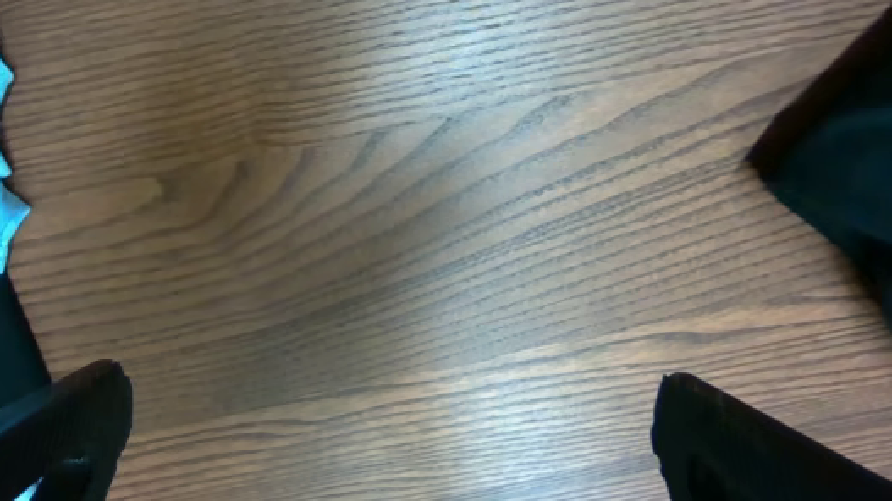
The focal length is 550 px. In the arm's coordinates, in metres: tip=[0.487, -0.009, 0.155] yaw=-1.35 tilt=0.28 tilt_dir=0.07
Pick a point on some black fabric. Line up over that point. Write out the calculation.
Black fabric: pixel (843, 154)
Spot straight below the gripper: (379, 209)
Error right in the image ~ 0.212 m
Error up in the image ~ 0.027 m
Image right, in the arm's axes = (cos(yaw), sin(yaw)) = (cos(-1.35), sin(-1.35)) = (0.219, -0.976)
Image up, in the arm's axes = (-sin(yaw), cos(yaw)) = (0.976, 0.219)
Move = error right * image right + error up * image up = 0.212 * (0.219, -0.976) + 0.027 * (0.976, 0.219) = (0.073, -0.201) m
Goal = tip + move = (0.487, -0.009) + (0.073, -0.201) = (0.560, -0.210) m
Length of the move = sqrt(0.073**2 + (-0.201)**2) = 0.214 m
Lined up before the move (within 0.02 m)? 0.214 >= 0.02, so no
